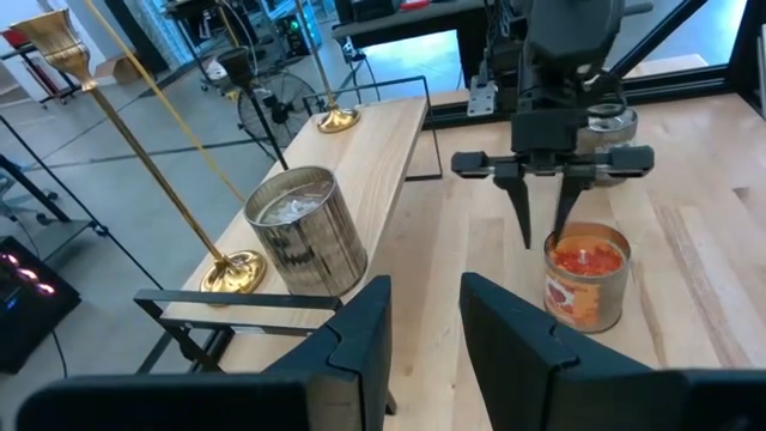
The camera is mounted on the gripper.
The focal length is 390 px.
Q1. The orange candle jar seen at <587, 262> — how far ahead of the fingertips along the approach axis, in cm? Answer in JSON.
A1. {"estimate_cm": 24.0}

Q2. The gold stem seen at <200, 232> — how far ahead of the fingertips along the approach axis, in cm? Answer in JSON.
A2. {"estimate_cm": 24.2}

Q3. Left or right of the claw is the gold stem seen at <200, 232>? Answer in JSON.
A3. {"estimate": "left"}

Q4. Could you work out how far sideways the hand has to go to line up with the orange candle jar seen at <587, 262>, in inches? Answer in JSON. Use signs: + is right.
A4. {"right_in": 7.2}

